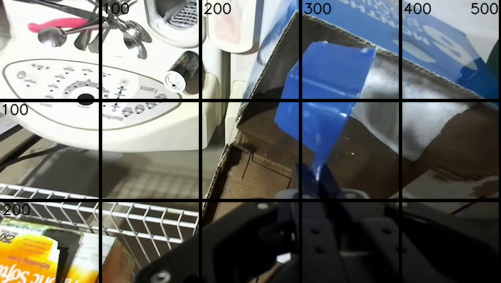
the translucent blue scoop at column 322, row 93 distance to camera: 159 mm.
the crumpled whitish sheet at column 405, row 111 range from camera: 477 mm.
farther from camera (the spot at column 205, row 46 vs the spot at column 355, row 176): The spot at column 205, row 46.
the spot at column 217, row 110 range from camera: 691 mm.
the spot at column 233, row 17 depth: 535 mm.
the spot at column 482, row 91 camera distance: 319 mm.
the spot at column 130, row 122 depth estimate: 592 mm.
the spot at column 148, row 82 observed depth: 618 mm.
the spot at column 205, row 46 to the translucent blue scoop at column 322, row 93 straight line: 477 mm.
